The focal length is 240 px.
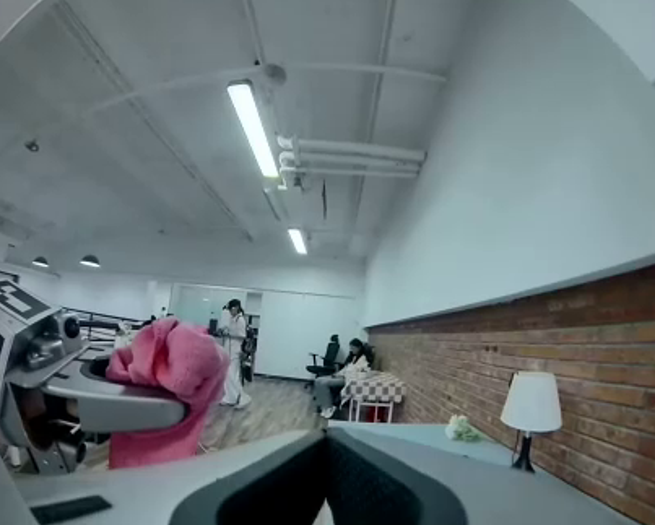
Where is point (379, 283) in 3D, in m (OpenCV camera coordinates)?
(0.786, 0.311, 3.632)

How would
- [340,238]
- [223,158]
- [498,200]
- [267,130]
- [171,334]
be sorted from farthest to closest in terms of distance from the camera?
1. [340,238]
2. [223,158]
3. [267,130]
4. [498,200]
5. [171,334]

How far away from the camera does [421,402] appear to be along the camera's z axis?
5.736 ft

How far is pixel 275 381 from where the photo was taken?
464.0 cm

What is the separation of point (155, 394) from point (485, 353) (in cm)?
140.7

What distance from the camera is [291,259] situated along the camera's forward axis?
17.733 feet

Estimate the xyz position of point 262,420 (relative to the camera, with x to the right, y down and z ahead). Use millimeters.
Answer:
(-828, 1958, 2611)

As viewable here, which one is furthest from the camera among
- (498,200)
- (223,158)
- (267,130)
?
(223,158)

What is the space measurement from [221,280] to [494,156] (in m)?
5.313

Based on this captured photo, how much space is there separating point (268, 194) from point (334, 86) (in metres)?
1.334

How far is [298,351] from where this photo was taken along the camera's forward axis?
16.198ft

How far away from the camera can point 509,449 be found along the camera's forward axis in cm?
70.7

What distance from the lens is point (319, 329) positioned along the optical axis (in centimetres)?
504.6

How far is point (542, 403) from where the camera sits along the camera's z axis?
0.538 m

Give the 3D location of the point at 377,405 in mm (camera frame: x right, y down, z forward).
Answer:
(508, 1406, 2132)

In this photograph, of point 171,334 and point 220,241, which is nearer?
point 171,334

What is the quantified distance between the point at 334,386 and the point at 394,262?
5.863ft

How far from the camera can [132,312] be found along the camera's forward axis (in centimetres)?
448.2

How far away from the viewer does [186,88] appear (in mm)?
1975

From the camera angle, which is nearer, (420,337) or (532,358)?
(532,358)

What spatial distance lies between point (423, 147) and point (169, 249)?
219.40 inches

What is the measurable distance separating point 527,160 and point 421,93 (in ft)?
4.309
